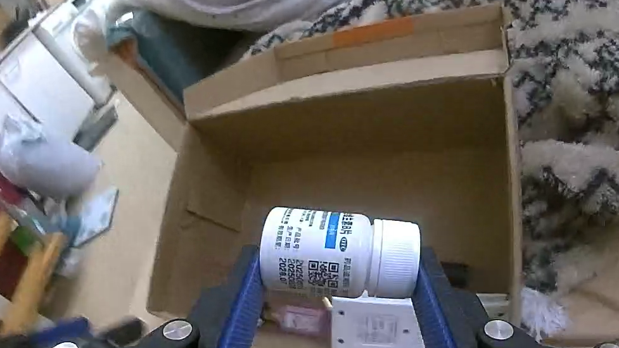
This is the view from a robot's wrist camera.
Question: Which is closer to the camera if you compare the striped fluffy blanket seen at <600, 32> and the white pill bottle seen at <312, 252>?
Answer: white pill bottle

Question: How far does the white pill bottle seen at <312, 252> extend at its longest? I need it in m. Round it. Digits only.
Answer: 0.05

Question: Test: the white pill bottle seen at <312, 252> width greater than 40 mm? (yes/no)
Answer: no

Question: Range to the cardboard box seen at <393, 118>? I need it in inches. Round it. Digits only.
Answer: 12

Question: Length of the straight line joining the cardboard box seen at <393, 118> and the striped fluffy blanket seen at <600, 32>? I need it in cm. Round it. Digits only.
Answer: 23

